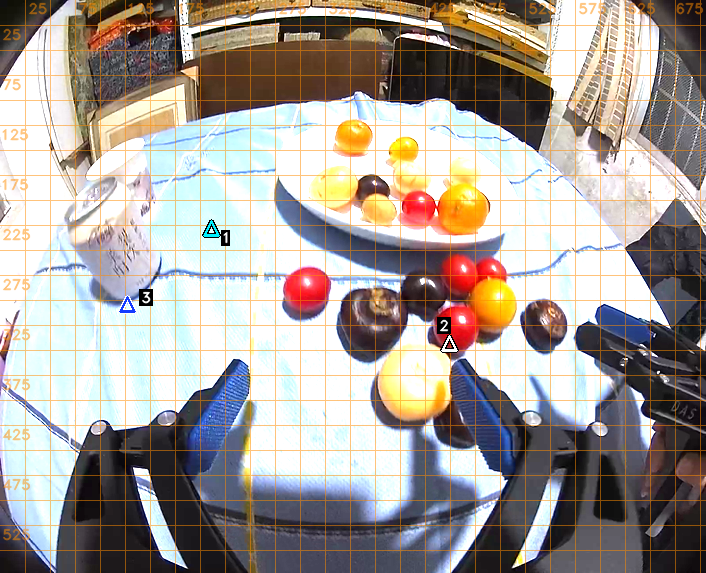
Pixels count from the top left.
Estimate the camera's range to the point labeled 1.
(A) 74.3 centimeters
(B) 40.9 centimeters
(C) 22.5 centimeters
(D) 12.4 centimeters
(C)
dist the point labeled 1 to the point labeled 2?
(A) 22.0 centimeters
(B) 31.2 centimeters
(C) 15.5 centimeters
(A)
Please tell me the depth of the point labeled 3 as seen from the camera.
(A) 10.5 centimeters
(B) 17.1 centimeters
(B)
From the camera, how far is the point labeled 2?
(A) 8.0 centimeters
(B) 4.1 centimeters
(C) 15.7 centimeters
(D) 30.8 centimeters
(C)
